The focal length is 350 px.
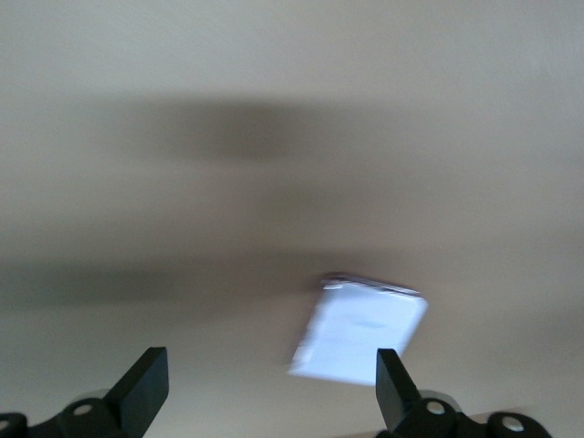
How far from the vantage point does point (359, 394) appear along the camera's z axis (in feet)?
1.018

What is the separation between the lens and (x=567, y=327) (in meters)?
0.329

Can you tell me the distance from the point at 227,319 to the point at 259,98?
0.152 metres

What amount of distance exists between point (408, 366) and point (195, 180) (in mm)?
239

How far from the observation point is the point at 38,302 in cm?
22.0

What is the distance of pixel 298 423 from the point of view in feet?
1.017

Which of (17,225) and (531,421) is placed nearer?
(531,421)

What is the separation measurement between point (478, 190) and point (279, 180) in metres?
0.144

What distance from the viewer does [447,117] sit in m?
0.225

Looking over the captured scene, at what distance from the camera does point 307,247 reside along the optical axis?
243 millimetres

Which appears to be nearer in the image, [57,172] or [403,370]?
[403,370]

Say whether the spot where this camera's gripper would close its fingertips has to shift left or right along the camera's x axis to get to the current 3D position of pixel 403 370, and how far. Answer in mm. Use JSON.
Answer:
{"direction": "right", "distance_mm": 50}

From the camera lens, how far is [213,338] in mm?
257

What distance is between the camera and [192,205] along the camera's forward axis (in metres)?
0.215

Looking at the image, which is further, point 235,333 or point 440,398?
point 440,398

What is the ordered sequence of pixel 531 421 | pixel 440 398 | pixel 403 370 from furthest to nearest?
pixel 440 398
pixel 403 370
pixel 531 421

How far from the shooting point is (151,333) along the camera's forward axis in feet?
0.804

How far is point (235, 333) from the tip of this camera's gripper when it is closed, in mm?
102

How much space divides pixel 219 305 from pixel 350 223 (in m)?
0.108

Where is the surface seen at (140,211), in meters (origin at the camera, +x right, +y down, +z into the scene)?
(-0.092, -0.007, 0.210)

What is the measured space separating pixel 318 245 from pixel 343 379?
0.129 m

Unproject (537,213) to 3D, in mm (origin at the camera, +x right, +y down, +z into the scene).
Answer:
(187, -8, 270)

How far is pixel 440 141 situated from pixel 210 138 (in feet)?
0.481

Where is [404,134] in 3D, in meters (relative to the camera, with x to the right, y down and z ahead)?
(0.070, -0.056, 0.224)

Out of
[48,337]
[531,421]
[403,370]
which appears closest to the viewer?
[531,421]

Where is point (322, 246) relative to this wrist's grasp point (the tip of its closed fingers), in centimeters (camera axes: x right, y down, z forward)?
(2.9, -4.6, 8.1)

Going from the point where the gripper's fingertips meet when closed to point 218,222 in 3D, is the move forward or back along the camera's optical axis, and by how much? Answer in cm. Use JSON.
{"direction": "forward", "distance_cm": 5.9}
